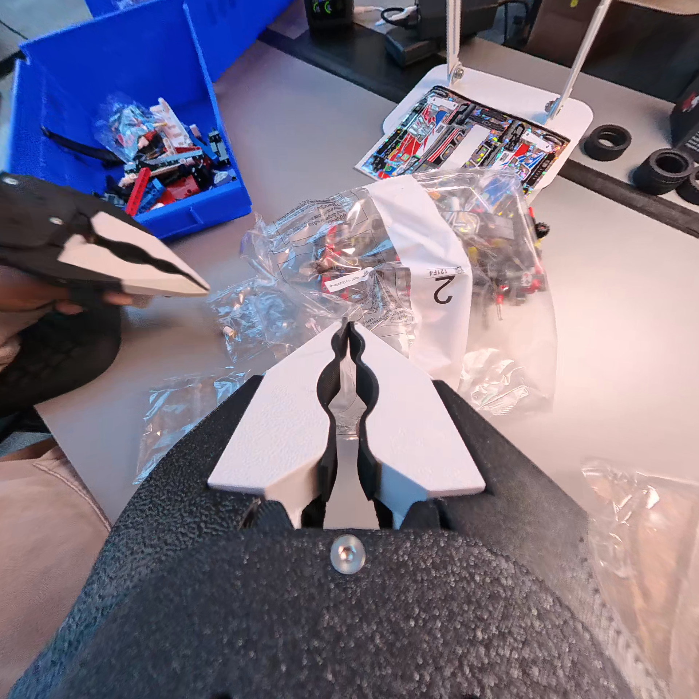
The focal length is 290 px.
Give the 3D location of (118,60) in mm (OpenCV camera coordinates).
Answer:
(-310, -387, 393)

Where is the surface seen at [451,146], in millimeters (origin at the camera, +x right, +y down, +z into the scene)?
(127, -252, 364)

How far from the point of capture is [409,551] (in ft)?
0.16

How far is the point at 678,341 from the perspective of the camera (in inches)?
10.52

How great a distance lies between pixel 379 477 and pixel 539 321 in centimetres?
28.6

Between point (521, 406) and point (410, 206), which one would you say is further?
point (521, 406)

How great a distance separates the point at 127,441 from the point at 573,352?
1.434ft

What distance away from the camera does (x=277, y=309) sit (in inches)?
6.64

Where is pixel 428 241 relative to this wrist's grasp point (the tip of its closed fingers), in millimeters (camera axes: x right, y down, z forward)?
(48, -51, 27)

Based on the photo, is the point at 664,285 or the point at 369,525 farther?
the point at 664,285

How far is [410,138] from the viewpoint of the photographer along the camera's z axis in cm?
37.9

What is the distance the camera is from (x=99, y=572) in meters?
0.05

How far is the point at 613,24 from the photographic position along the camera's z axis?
49.85 inches

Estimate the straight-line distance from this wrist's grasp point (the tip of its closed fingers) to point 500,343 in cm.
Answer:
19.6

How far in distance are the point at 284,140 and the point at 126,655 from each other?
501 mm

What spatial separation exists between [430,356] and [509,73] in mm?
478

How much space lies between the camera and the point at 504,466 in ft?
0.23

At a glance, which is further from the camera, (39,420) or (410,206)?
(39,420)

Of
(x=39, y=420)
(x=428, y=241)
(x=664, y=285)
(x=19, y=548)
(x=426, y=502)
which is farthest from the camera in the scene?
(x=39, y=420)

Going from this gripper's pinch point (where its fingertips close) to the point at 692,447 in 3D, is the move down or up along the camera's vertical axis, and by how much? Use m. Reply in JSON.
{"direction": "down", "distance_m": 0.094}

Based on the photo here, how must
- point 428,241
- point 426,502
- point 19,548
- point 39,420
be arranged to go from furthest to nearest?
point 39,420
point 19,548
point 428,241
point 426,502

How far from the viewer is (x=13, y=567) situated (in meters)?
0.21

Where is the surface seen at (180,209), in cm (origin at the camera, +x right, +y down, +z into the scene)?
(-18.1, -15.0, 31.4)

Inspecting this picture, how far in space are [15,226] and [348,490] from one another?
32.1cm

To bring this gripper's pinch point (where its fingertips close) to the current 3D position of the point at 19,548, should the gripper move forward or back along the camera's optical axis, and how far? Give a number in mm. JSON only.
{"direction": "forward", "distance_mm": 67}

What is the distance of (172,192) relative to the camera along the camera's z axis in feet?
1.23

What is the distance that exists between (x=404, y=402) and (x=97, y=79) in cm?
61.4
